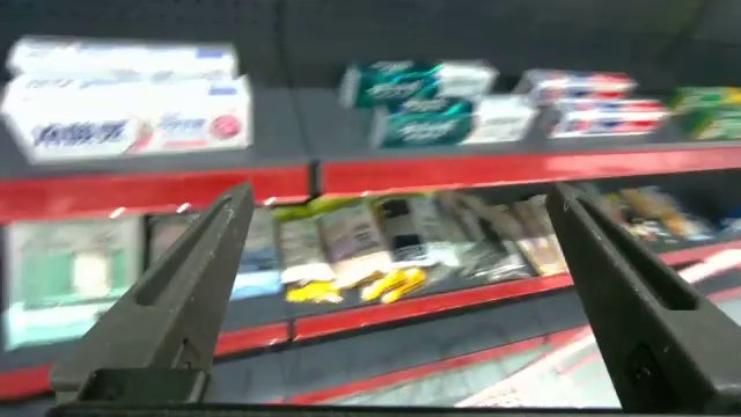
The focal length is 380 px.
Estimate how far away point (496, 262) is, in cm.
92.0
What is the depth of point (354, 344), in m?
1.143
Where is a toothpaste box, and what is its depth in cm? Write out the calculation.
Location: (75, 117)
Edge pixels: (126, 79), (126, 154)
Size in the image = 154 − 79 = 75 px
Real size ≈ 6.8 cm
Distance = focal length × real size ÷ size in the image = 380 × 6.8 ÷ 75 = 34.5 cm
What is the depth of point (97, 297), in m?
0.625
